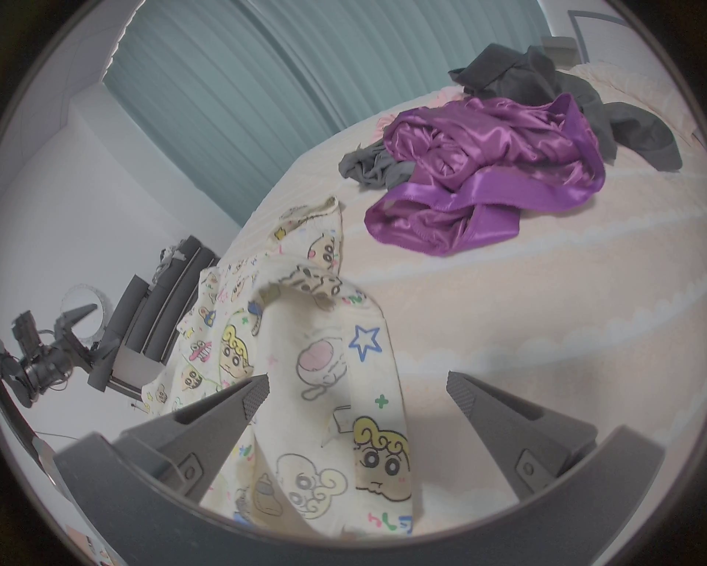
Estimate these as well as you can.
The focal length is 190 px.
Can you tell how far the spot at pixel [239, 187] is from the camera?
161.1 cm.
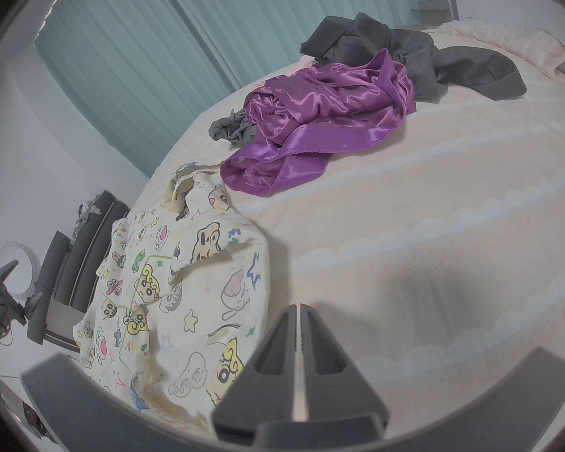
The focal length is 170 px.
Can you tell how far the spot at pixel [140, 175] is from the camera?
172.3 cm.
